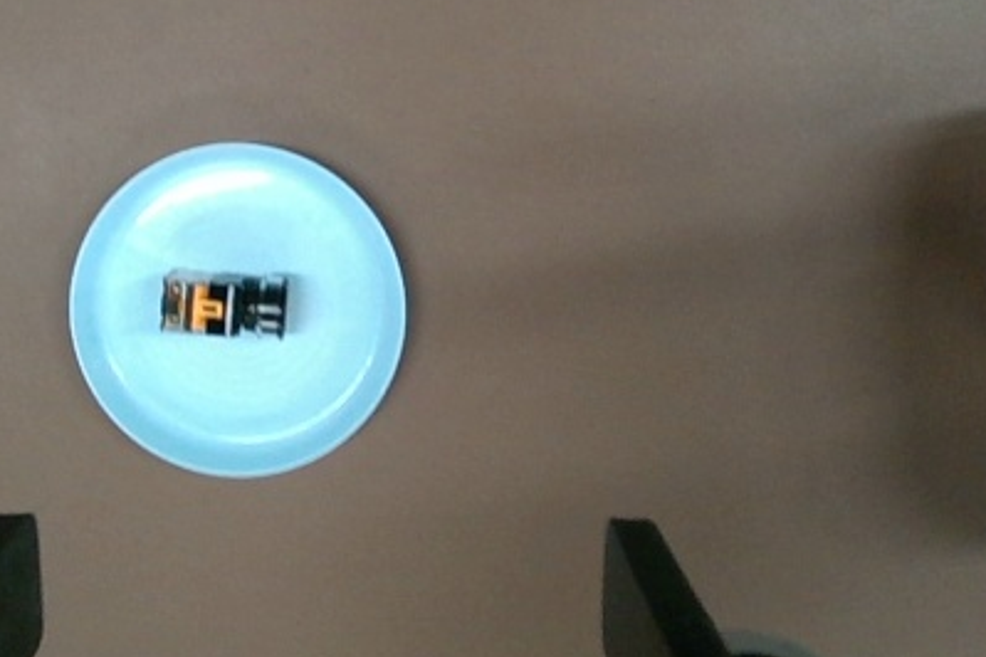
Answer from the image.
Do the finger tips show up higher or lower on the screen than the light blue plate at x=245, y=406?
Lower
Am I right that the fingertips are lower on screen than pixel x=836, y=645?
No
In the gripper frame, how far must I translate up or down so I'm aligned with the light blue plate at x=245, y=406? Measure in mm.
down by 83
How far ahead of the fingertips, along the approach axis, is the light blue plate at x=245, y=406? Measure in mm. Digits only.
374
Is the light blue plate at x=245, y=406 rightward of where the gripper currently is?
No
